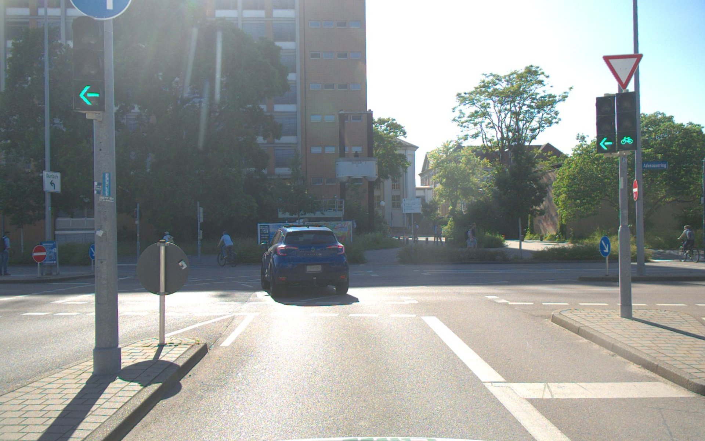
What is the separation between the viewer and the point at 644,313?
8.91m

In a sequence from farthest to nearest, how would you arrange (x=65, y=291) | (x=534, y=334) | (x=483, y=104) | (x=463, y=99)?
1. (x=483, y=104)
2. (x=463, y=99)
3. (x=65, y=291)
4. (x=534, y=334)

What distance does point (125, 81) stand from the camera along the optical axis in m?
40.7

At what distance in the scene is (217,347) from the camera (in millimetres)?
7545

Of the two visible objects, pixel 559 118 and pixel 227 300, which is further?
pixel 559 118

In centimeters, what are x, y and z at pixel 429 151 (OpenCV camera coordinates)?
(841, -736, 7059)

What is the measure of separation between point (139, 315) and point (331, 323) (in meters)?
3.68

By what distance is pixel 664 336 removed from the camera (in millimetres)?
7365

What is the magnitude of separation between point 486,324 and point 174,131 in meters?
36.6

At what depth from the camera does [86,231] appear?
2263 inches

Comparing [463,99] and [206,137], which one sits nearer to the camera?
[206,137]

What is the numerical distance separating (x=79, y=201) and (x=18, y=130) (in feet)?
21.0

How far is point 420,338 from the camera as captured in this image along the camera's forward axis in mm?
7905

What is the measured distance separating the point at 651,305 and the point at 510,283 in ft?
18.7

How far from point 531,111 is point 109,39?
54716 millimetres

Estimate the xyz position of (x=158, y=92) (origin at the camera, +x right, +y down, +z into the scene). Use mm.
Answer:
(-14369, -8579, 42728)

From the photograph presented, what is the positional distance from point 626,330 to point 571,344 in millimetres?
905

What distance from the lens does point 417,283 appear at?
16.6 m

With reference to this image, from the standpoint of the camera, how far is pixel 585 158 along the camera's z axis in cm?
3804

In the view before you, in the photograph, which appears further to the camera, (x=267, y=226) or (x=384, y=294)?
(x=267, y=226)

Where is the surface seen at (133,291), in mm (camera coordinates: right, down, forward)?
(-6057, 1915, 15937)

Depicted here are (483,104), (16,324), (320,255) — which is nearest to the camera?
(16,324)

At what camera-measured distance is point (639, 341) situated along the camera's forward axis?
709 centimetres
